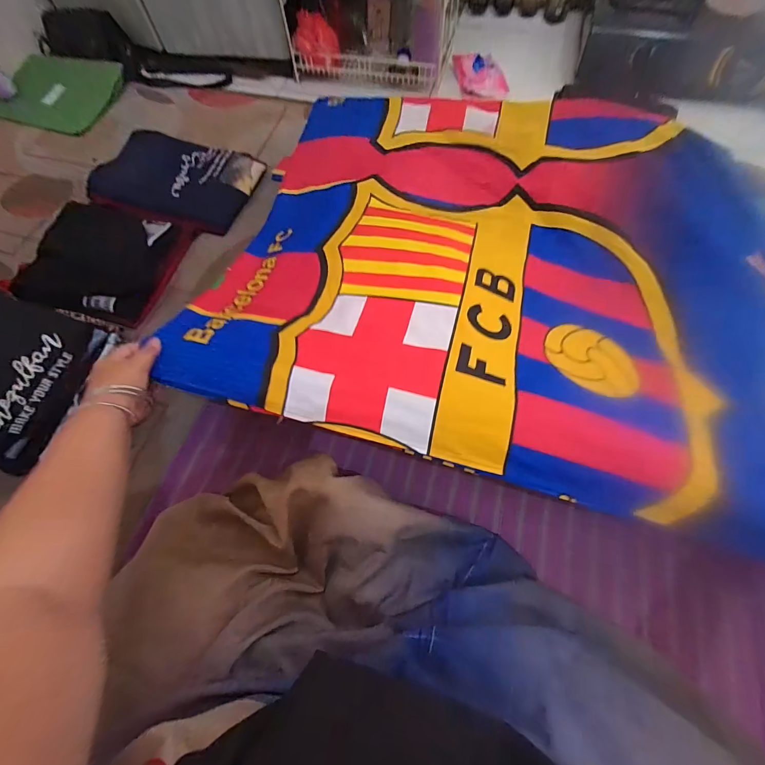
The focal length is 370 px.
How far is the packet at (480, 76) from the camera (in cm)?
93.6
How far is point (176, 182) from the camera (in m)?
0.787
